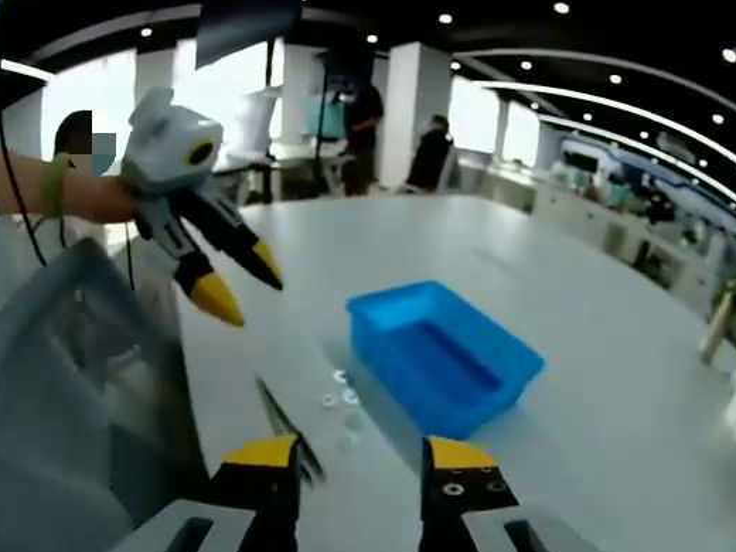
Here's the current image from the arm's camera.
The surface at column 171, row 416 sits 21.0cm from the camera.
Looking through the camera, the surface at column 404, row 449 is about 20.9cm away.
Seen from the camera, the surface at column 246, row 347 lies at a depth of 29.3cm.
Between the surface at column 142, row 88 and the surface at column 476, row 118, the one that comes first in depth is the surface at column 142, row 88.
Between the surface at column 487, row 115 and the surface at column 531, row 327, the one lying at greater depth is the surface at column 487, row 115.
